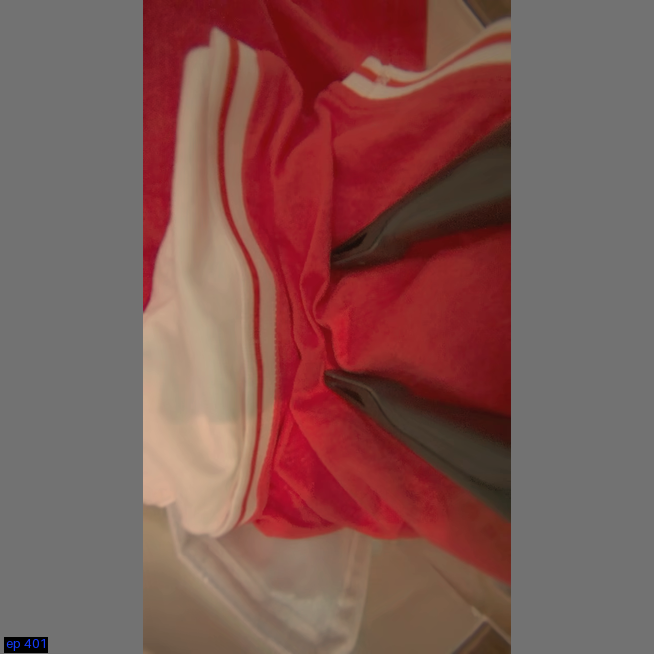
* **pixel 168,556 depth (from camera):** 0.17 meters
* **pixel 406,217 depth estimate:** 0.07 meters
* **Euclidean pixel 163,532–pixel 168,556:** 0.02 meters
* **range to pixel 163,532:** 0.17 meters
